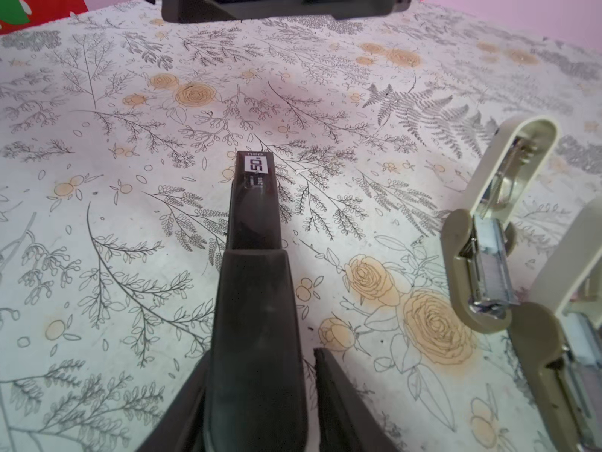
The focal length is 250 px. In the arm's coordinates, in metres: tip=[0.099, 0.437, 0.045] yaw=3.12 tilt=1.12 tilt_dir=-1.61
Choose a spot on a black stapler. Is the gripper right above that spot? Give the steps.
Black stapler: pixel (232, 407)
Where the gripper would land: (261, 378)
Gap right in the picture ≈ -0.009 m
Gap up in the picture ≈ -0.013 m
Picture right, in the arm's axes = (cos(yaw), sin(yaw)) = (cos(3.12), sin(3.12)) = (-1.000, 0.022)
Picture up, in the arm's axes = (-sin(yaw), cos(yaw)) = (-0.022, -1.000)
Move = gap right * picture right + gap up * picture up = -0.009 * (-1.000, 0.022) + (-0.013) * (-0.022, -1.000) = (0.009, 0.013) m
New position = tip + move = (0.099, 0.437) + (0.009, 0.013) = (0.108, 0.450) m
Length of the move = sqrt(0.009^2 + 0.013^2) = 0.016 m
Lined up (within 0.02 m)? 0.016 < 0.02, so yes
